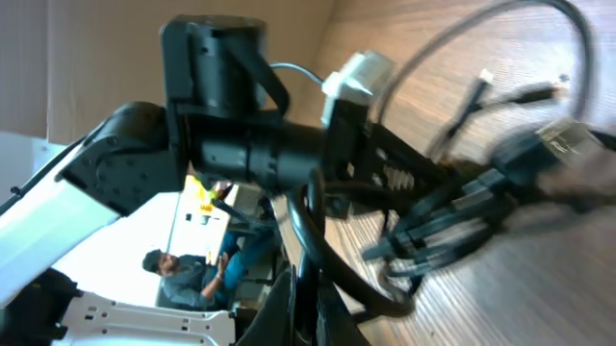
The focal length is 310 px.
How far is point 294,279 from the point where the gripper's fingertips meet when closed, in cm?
1.2

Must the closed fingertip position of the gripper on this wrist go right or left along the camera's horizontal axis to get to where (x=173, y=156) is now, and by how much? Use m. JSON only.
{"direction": "left", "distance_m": 0.091}

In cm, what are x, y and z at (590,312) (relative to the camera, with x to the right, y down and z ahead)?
(19.2, 9.5, 20.8)

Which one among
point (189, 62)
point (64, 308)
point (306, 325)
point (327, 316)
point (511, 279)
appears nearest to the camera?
point (327, 316)

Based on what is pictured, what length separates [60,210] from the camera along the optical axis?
0.227m

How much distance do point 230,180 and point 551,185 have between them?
9.98 inches

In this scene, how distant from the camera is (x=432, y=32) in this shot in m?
0.410

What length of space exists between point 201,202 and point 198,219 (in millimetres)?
155

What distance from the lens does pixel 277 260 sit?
2.686m

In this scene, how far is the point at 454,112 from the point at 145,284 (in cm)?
310.7

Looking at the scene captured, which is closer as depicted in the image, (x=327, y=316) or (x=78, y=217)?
(x=327, y=316)

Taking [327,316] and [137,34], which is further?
[137,34]

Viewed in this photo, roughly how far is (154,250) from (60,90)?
7.070 ft

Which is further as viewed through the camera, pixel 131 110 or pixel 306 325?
pixel 131 110

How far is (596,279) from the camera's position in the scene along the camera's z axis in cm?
20.9

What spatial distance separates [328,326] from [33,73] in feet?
3.119

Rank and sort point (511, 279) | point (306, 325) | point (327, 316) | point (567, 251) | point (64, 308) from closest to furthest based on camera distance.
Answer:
1. point (327, 316)
2. point (306, 325)
3. point (567, 251)
4. point (511, 279)
5. point (64, 308)

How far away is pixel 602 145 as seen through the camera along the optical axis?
8.66 inches

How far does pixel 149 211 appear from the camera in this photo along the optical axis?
262.4 cm

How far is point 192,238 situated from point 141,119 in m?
2.531

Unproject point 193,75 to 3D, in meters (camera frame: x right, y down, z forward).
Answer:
(-0.075, -0.065, 0.209)

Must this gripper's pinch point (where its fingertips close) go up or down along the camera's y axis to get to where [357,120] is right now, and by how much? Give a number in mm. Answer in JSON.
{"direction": "up", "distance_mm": 70}

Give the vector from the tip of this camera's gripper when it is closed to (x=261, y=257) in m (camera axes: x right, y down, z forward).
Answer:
(-0.370, 0.686, 2.552)

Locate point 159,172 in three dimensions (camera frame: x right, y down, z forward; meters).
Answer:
(-0.103, 0.000, 0.219)

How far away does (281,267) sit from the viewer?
8.701ft

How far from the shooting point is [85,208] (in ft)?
0.748

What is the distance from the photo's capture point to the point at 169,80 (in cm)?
21.0
